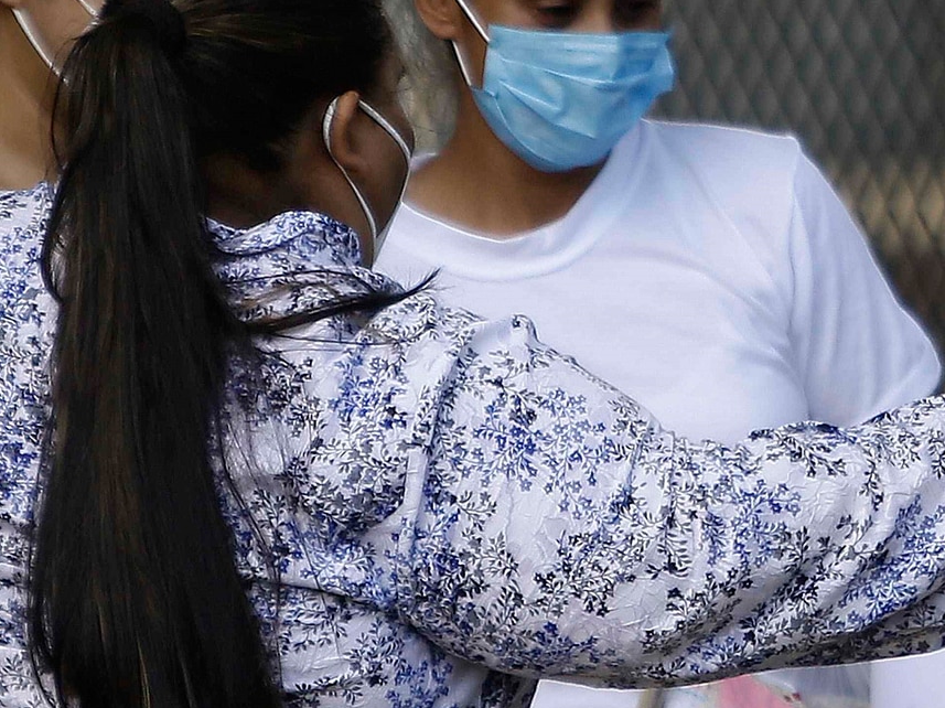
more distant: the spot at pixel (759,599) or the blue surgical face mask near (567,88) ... the blue surgical face mask near (567,88)
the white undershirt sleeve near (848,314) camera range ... 291 cm
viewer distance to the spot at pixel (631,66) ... 295 cm
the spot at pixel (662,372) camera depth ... 278 cm
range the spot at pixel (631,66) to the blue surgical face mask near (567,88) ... 7 cm
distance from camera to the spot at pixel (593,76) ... 292 cm
